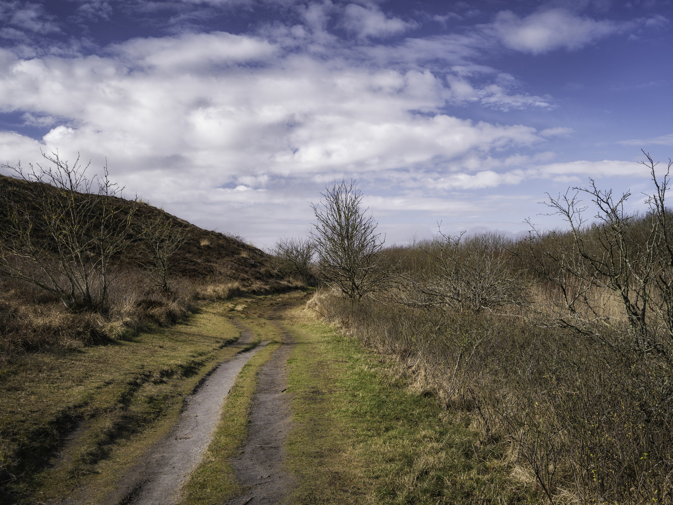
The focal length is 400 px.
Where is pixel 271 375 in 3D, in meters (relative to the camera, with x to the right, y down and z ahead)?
(-1.46, 2.84, 9.20)

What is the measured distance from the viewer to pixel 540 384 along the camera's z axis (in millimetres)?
5896

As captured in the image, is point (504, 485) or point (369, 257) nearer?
point (504, 485)

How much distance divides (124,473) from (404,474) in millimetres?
3334

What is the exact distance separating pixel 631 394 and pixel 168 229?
23.1 m

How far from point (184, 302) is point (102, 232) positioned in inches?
262

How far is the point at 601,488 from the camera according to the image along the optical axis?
3.54m

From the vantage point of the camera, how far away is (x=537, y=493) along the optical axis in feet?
12.8

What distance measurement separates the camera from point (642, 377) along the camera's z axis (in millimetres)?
4098

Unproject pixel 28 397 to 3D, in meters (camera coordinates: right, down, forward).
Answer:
(-4.71, 2.23, 6.38)

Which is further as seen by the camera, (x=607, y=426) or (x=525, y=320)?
(x=525, y=320)

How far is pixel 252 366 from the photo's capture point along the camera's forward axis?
1009 cm

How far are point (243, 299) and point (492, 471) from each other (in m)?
21.8

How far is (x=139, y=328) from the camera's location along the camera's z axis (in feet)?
40.0

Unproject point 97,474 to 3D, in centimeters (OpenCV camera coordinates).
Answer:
(-280, 262, 483)

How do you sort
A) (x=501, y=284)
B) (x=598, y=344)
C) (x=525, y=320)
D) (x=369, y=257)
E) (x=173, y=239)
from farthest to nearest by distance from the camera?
(x=173, y=239)
(x=369, y=257)
(x=501, y=284)
(x=525, y=320)
(x=598, y=344)

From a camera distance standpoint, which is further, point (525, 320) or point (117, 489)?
point (525, 320)

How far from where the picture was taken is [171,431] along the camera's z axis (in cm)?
622

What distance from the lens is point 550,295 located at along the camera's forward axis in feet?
50.9

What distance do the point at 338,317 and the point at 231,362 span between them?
5.89 meters

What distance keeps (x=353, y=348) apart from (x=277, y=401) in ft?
14.8

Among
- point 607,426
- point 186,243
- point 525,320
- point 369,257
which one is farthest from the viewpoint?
point 186,243

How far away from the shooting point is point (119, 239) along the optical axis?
13.5m
